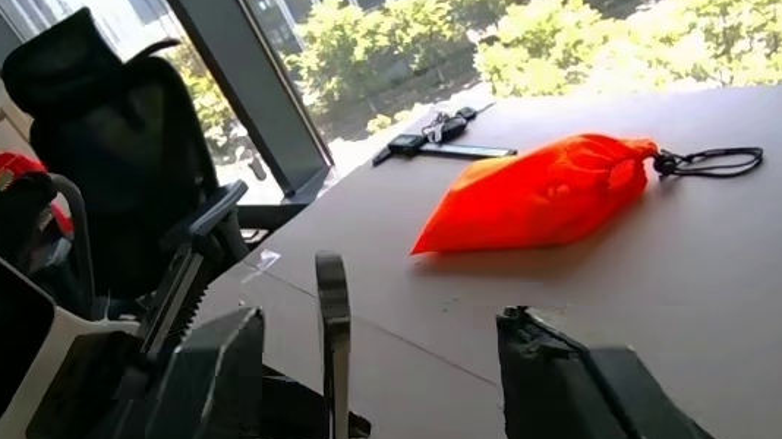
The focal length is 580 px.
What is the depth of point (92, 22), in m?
0.985
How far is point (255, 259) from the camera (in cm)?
79.3
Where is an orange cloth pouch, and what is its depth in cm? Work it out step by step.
Location: (542, 192)
Endpoints: (423, 229), (647, 169)
Size in the image = √((647 − 423)² + (229 − 169)²) = 232 px
Real size ≈ 18.8 cm
Distance = focal length × real size ÷ size in the image = 580 × 18.8 ÷ 232 = 47.0 cm
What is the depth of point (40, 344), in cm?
17.1
